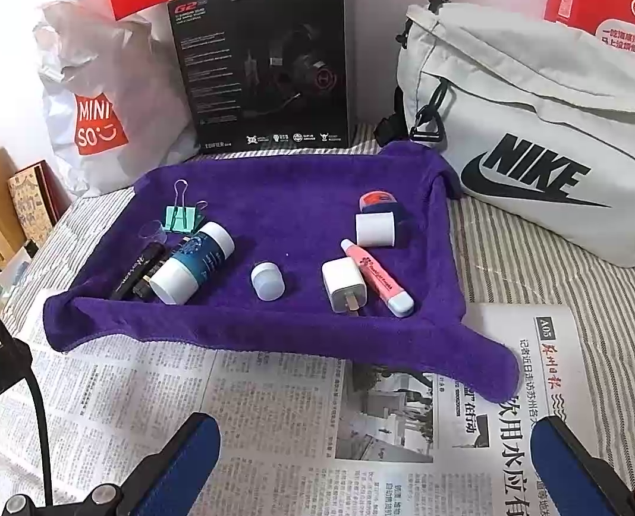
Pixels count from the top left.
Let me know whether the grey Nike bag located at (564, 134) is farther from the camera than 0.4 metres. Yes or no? no
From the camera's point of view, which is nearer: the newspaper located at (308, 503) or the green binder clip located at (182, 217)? The newspaper is the nearer one.
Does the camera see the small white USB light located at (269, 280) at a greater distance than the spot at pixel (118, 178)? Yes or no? no
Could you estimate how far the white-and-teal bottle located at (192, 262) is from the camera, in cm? Roughly 28.2 centimetres from the viewpoint.
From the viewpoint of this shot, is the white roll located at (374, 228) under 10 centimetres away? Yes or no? no
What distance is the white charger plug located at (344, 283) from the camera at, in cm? Depth: 25.1 centimetres.
